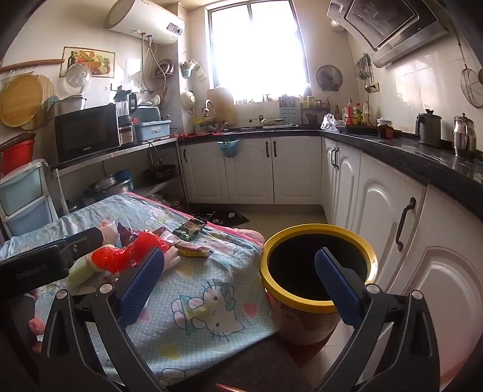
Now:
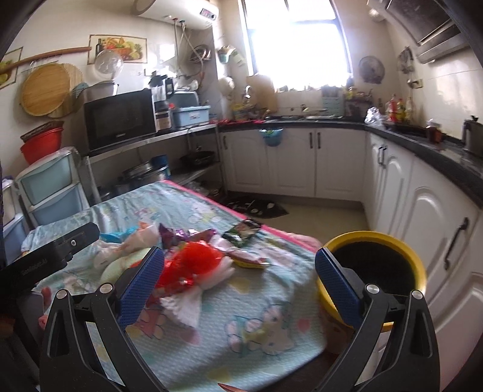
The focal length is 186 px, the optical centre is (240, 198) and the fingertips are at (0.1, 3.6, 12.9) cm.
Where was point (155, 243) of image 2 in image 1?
[115, 240]
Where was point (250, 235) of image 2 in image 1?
[196, 230]
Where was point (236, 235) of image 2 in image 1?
[184, 231]
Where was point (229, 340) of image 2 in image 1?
[174, 316]
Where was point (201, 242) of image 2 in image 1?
[150, 235]
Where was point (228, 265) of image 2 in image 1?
[175, 254]
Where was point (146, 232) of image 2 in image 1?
[107, 230]
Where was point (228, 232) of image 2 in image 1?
[178, 229]
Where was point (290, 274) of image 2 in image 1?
[229, 260]
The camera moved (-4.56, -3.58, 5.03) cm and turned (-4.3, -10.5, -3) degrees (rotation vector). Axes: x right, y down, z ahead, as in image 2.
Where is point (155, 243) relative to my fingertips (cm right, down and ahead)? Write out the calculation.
Match in image 1: (115, 240)
Lens distortion: too large to triangulate
Depth ~ 32.2 cm
Right of the camera ~ -16.2 cm
Down from the camera ~ 8.8 cm
From the fingertips = (right, down, depth) - fingertips = (-16.2, 8.8, 32.2) - (0.1, 3.6, 12.9) = (-16.3, 5.2, 19.3) cm
If I closed now, would that point be between the fingertips? no
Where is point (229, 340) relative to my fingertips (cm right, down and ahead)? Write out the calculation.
Match in image 1: (174, 316)
Lens distortion: too large to triangulate
Depth ~ 18.2 cm
Right of the camera ~ -1.3 cm
Down from the camera ~ 18.0 cm
From the fingertips = (right, down, depth) - fingertips = (-1.3, 18.0, 18.2) - (0.1, 3.6, 12.9) = (-1.4, 14.4, 5.3) cm
If I closed now, would that point be between the fingertips? no
